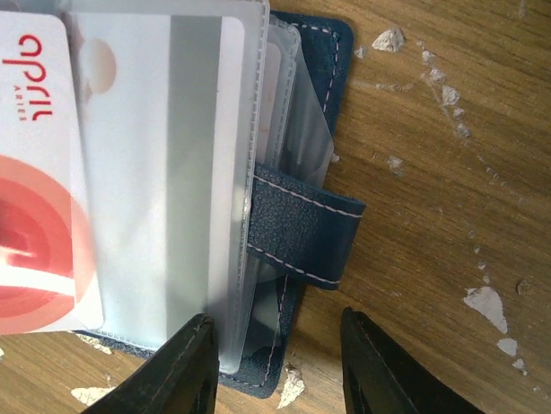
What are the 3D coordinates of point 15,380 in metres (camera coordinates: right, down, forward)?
(-0.095, 0.063, 0.127)

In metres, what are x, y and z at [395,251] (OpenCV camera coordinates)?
(0.031, 0.012, 0.090)

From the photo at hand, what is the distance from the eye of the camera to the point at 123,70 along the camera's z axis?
8.5cm

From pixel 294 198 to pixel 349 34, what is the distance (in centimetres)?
4.1

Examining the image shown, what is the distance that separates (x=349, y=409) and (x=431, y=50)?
91 millimetres

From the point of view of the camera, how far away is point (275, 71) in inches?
3.11

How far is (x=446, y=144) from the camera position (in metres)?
0.08

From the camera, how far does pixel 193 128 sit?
3.23 inches

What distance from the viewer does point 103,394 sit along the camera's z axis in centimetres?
11.9

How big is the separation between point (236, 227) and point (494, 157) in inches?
2.49

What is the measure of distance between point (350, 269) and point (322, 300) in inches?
0.46

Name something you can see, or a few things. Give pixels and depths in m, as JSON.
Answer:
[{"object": "snap strap", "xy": [304, 232], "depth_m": 0.080}]

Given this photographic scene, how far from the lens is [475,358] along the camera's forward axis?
90 millimetres

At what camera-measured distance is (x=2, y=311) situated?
0.10 meters

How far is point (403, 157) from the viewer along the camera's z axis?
86 mm
